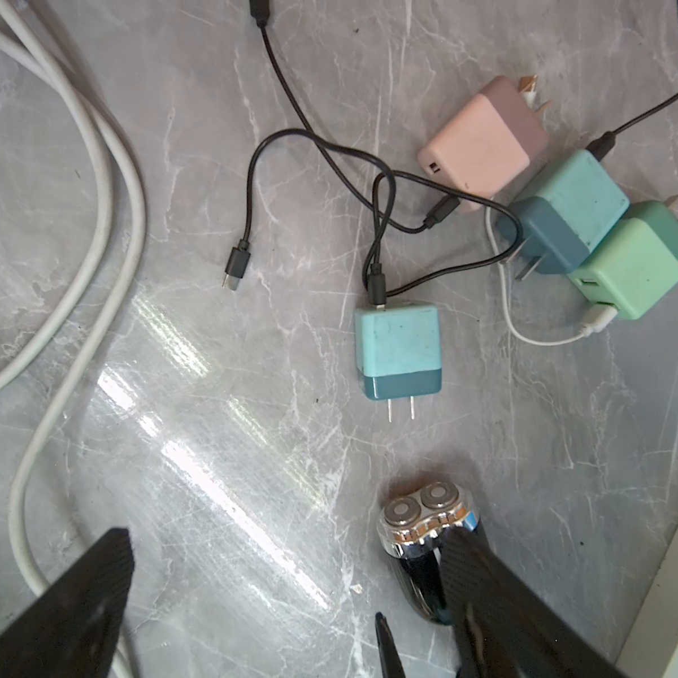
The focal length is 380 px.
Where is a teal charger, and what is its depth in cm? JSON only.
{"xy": [398, 335], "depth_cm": 19.5}
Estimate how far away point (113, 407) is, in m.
0.220
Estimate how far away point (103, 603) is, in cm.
8.0
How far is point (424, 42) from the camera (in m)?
0.202
